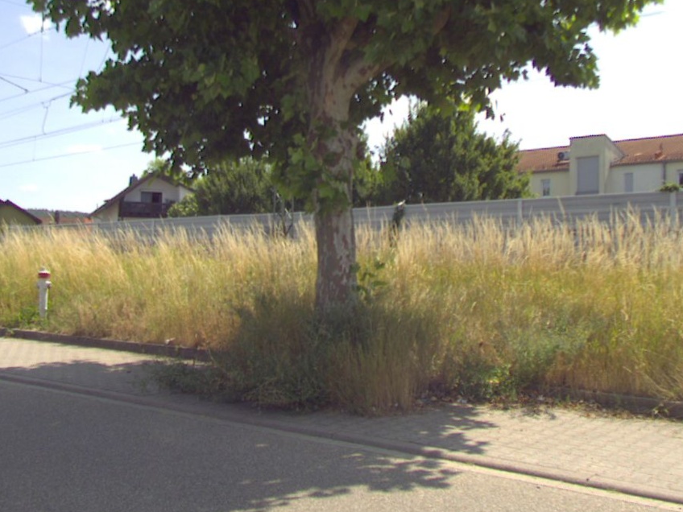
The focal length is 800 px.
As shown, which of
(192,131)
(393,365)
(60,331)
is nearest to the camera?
(393,365)

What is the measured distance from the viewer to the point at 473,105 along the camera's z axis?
28.8 feet

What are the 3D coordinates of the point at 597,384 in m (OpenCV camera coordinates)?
(2.41, 1.18, 7.98)

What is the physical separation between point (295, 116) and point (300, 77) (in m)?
0.40

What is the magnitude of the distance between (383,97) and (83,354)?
590 cm

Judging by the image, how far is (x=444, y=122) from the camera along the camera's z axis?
10239 millimetres

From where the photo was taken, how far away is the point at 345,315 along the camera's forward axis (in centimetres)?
814

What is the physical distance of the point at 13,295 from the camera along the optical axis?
14734 millimetres

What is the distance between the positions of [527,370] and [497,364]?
31 cm

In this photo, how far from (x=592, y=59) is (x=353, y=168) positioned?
8.62 ft

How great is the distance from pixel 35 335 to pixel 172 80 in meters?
6.63

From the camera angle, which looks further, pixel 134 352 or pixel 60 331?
pixel 60 331

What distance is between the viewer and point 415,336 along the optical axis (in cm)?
845

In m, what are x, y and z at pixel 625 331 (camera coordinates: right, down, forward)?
(2.80, 0.73, 8.36)

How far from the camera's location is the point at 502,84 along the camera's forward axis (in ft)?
27.9

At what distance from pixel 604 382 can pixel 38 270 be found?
12.2 m

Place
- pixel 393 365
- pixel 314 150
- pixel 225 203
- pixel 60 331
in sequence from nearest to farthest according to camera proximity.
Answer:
pixel 393 365
pixel 314 150
pixel 60 331
pixel 225 203

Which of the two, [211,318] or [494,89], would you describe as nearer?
[494,89]

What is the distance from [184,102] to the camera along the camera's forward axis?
28.1 ft

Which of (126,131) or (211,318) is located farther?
(211,318)

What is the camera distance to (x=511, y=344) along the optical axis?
900cm

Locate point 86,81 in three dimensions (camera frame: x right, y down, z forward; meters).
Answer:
(-3.03, -2.01, 9.25)

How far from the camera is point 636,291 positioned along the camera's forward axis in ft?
34.1
